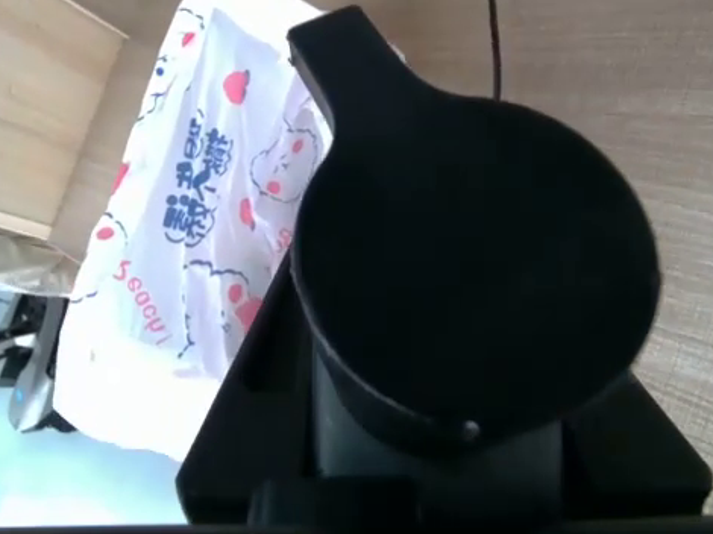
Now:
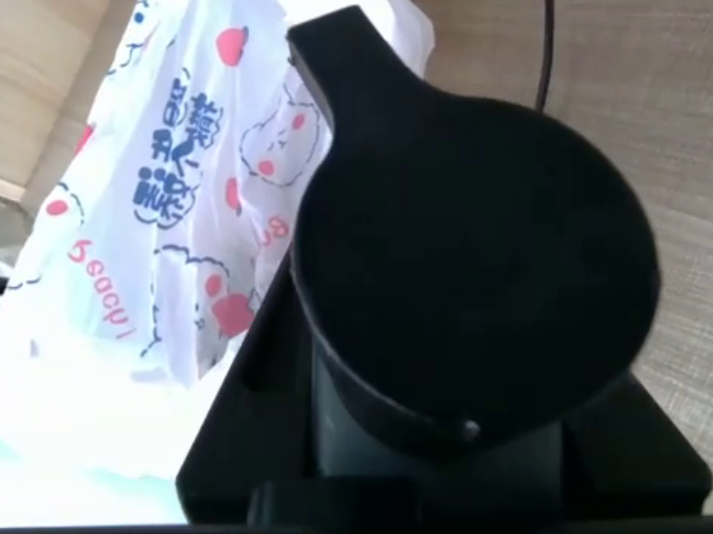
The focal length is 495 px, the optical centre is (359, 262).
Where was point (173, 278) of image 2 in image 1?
[200, 289]
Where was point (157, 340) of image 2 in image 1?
[190, 344]
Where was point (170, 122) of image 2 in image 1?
[190, 155]
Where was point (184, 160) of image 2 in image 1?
[203, 186]
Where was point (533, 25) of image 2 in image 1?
[485, 51]
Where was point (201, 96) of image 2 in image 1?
[213, 131]
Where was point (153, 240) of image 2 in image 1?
[182, 257]
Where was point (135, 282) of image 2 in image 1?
[169, 294]
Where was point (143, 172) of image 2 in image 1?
[170, 199]
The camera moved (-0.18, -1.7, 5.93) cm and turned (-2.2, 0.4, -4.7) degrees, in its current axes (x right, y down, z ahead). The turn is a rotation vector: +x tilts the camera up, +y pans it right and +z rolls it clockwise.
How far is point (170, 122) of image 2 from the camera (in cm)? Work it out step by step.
Same point in image 1: (190, 155)
Lens distortion: small
Without the rotation = (190, 155) rotated by (2.2, -0.4, 4.7) degrees = (195, 121)
Parallax in x = 195 - 170 = 25 px
Pixels from centre = 195 - 359 = -164 px
Depth = (focal length × move right - pixels from centre × move ahead) / parallax = (495 × (-0.18) - (-164) × 5.93) / 25 = (-89.1 - (-972.52)) / 25 = 883.42 / 25 = 35.3 cm
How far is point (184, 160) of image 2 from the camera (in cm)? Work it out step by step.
Same point in image 1: (203, 186)
Lens distortion: small
Without the rotation = (203, 186) rotated by (2.2, -0.4, 4.7) degrees = (206, 153)
Parallax in x = 206 - 184 = 22 px
Pixels from centre = 206 - 359 = -153 px
Depth = (focal length × move right - pixels from centre × move ahead) / parallax = (495 × (-0.18) - (-153) × 5.93) / 22 = (-89.1 - (-907.29)) / 22 = 818.19 / 22 = 37.2 cm
